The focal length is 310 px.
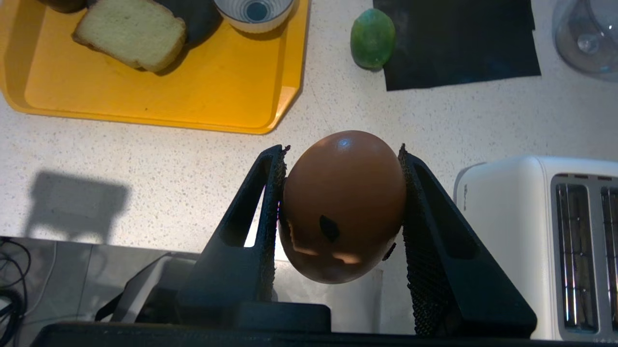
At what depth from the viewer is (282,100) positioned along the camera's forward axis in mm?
420

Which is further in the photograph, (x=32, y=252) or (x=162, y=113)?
(x=32, y=252)

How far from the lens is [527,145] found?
1.471 ft

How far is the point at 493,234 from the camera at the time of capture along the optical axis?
0.319m

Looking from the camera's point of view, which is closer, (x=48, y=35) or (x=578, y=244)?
(x=578, y=244)

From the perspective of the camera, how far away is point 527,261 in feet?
0.879

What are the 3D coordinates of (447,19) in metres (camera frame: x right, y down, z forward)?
(0.210, -0.239, 0.474)

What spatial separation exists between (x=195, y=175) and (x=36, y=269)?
1.188m

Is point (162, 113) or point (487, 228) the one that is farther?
point (162, 113)

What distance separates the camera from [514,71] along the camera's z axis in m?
0.465

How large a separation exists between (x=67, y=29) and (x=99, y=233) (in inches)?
11.99

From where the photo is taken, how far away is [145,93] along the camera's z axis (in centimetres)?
43.7

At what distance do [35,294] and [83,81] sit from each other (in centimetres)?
113.9

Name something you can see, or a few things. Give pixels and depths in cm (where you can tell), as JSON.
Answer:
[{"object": "white toaster", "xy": [545, 240], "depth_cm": 26.1}, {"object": "egg", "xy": [344, 202]}, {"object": "yellow tray", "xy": [193, 96], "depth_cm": 44.0}]

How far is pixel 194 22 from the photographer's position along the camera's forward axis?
442mm

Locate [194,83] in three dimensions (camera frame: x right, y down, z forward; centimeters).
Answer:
(-16.8, -13.1, 44.3)

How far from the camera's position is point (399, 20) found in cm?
47.1

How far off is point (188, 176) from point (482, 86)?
44.5 centimetres
